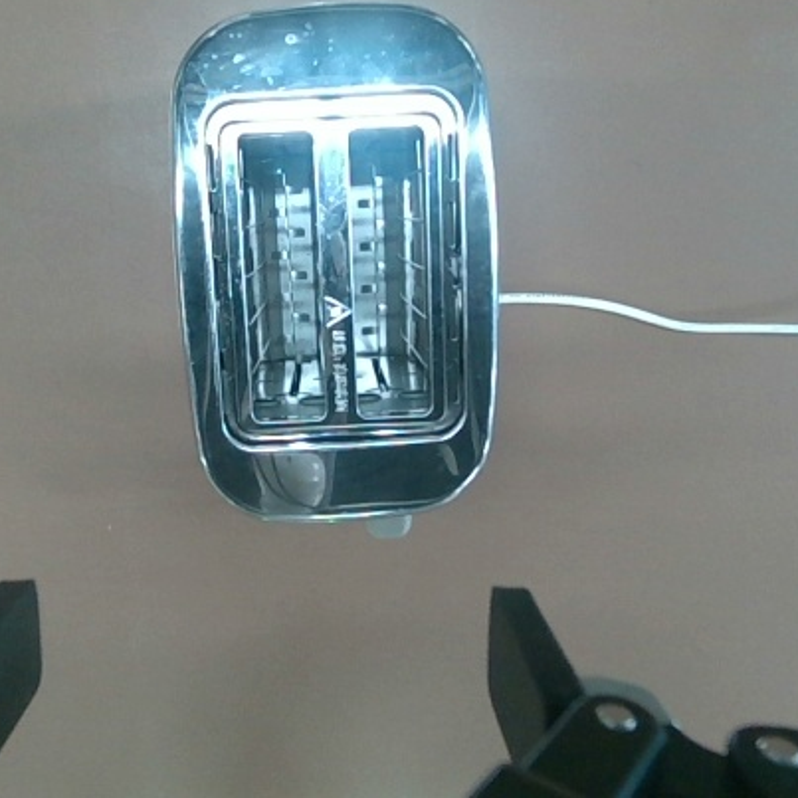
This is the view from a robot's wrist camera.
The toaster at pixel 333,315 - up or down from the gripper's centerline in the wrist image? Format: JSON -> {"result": "up"}
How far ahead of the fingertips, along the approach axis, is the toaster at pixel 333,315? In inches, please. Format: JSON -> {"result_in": 8}
